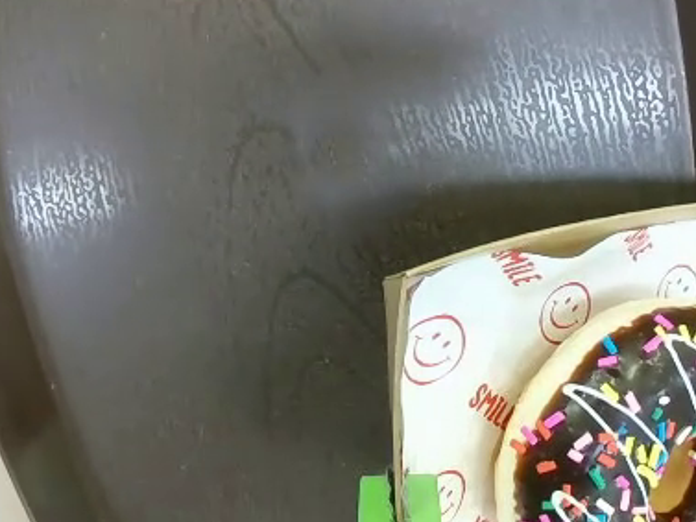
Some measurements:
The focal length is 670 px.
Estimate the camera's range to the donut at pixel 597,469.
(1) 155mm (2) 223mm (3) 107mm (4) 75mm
(1)
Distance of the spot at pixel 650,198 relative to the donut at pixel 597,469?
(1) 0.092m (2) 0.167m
(1)
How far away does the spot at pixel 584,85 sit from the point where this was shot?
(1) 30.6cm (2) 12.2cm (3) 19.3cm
(3)
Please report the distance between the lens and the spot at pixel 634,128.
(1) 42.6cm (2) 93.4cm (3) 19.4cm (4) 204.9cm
(3)
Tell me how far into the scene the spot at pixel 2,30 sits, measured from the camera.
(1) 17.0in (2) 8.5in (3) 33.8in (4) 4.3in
(2)
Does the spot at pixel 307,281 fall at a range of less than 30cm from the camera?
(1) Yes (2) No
(1)
